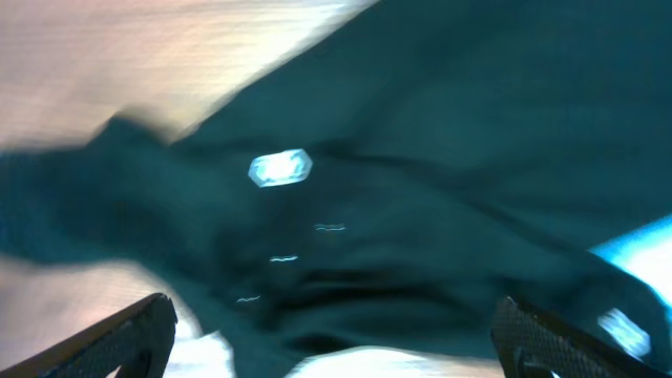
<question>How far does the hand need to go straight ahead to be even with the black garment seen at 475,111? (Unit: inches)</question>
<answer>Approximately 6.9 inches.</answer>
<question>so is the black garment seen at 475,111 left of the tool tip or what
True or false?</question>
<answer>False.</answer>
